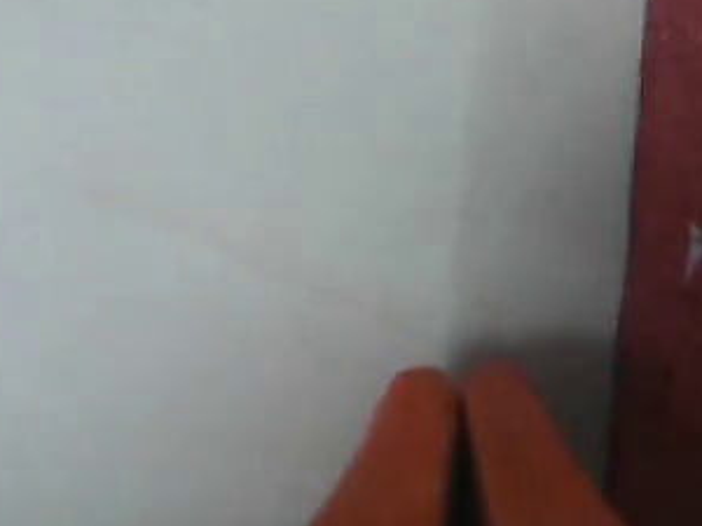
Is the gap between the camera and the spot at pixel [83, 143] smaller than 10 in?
yes
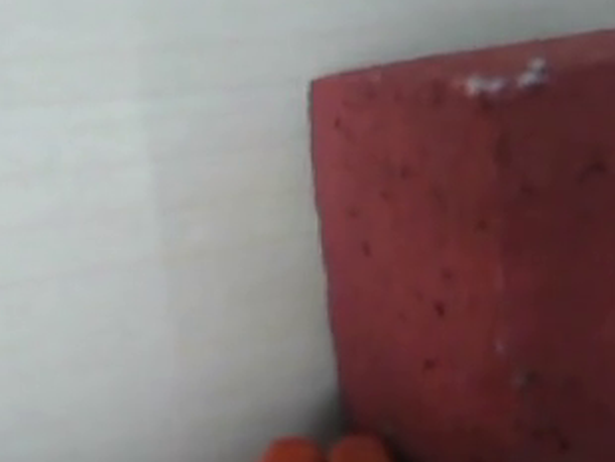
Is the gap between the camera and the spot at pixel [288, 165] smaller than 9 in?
yes
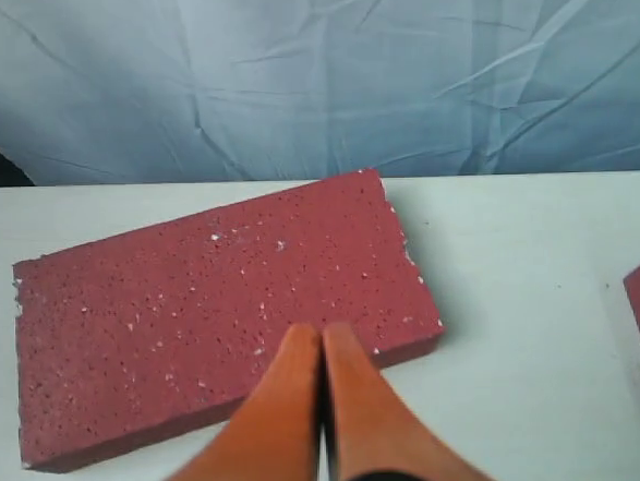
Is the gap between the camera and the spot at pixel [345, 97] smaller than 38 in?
yes
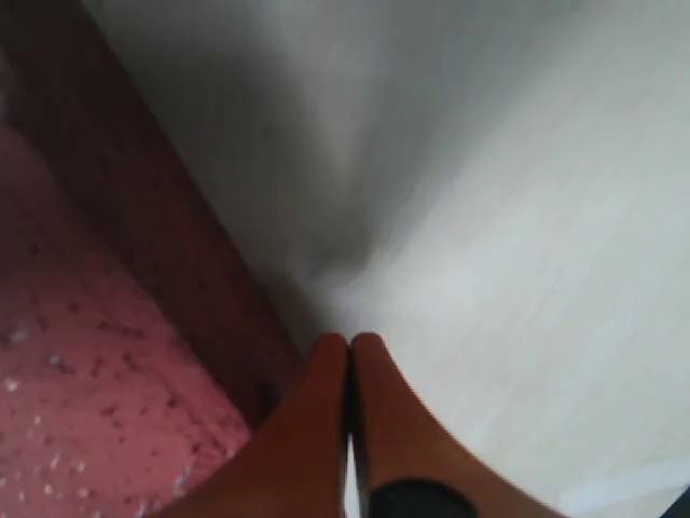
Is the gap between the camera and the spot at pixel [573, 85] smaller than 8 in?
yes
